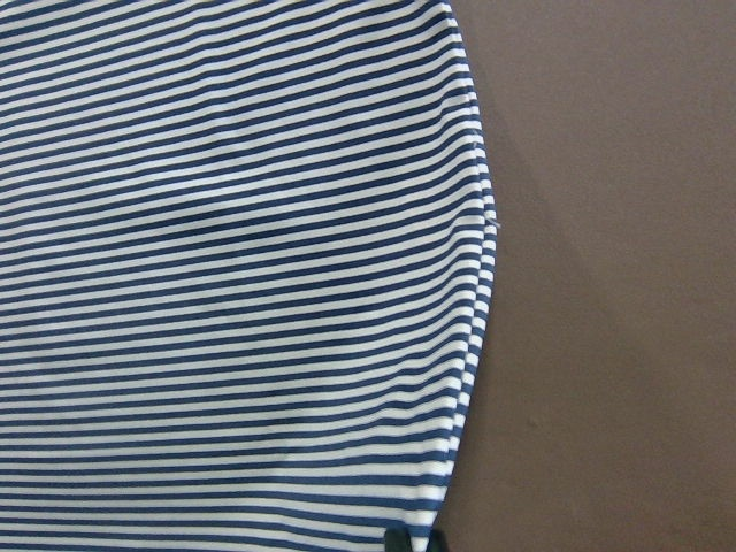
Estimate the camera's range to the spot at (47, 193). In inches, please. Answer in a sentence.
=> The depth of the spot at (47, 193) is 10.2 inches.
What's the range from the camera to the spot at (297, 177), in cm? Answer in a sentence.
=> In this image, the depth of the spot at (297, 177) is roughly 23.0 centimeters.
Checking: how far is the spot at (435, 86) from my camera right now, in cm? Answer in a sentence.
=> From the viewpoint of this photo, the spot at (435, 86) is 21.7 centimeters away.
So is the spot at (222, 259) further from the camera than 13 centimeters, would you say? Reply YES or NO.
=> YES
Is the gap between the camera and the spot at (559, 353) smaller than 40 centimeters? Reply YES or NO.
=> YES
